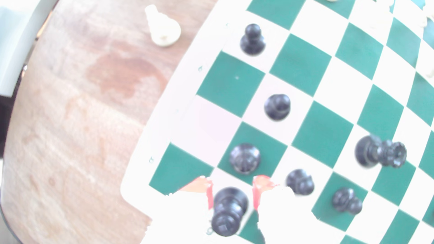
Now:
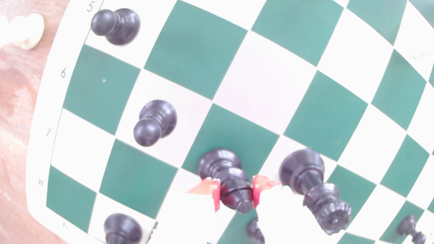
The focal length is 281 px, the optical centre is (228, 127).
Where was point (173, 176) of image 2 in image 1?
[283, 152]
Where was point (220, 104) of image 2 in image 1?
[317, 101]
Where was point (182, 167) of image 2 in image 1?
[291, 145]
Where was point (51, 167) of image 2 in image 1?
[171, 144]
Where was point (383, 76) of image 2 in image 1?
[410, 89]
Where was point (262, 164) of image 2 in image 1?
[343, 145]
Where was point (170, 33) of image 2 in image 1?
[286, 52]
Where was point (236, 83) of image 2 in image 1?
[327, 88]
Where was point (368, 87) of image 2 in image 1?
[402, 95]
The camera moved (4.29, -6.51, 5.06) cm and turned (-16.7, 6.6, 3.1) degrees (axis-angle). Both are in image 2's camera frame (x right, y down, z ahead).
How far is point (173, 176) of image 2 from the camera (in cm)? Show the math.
Same point in image 1: (283, 152)
Lens distortion: small
Without the rotation = (283, 152) rotated by (16.7, -6.6, -3.1) degrees = (249, 67)
Shift in y = 67 - 176 = -109 px
Pixels from centre = 67 - 127 = -60 px
Depth = (focal length * move down - pixels from centre * move ahead) / shift = (281 * (-6.51) - (-60) * 5.06) / (-109) = (-1829.31 - (-303.6)) / (-109) = -1525.71 / (-109) = 14.0 cm
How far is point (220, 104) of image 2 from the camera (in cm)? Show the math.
Same point in image 1: (317, 101)
Lens distortion: too large to triangulate
Estimated depth ~ 13.0 cm
